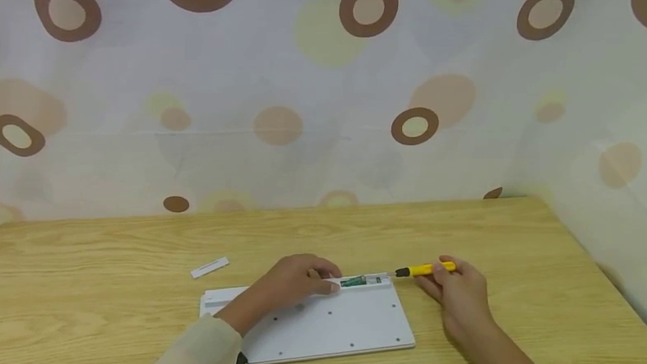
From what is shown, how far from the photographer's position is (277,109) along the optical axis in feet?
1.985

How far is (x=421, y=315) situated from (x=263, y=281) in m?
0.227

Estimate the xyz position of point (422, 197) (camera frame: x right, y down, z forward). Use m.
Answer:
(0.183, 0.033, 0.765)

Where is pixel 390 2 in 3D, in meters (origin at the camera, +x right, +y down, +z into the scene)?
(0.082, -0.245, 0.520)

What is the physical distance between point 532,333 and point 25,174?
783 millimetres

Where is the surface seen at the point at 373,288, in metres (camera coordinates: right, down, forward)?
(0.071, 0.172, 0.584)

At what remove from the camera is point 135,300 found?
1.860 feet

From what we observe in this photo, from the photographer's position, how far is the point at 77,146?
594 millimetres

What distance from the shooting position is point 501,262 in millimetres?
644

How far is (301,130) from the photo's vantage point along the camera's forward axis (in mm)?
634

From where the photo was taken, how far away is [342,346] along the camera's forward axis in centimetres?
51.3

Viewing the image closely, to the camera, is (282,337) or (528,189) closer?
(282,337)

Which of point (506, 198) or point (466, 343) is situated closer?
point (466, 343)

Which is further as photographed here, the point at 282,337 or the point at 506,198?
the point at 506,198

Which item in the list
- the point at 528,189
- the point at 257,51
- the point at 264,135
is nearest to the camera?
the point at 257,51

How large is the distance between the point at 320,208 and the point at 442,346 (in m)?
0.328

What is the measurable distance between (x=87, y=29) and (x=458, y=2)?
17.82 inches

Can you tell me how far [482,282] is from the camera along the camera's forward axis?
532 millimetres

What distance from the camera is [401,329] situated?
536 millimetres

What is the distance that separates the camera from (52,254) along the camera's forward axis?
2.060 ft

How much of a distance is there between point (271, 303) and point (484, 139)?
0.453m

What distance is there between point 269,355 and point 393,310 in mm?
182

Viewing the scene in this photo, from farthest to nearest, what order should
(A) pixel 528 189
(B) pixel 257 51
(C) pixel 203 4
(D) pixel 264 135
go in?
1. (A) pixel 528 189
2. (D) pixel 264 135
3. (B) pixel 257 51
4. (C) pixel 203 4
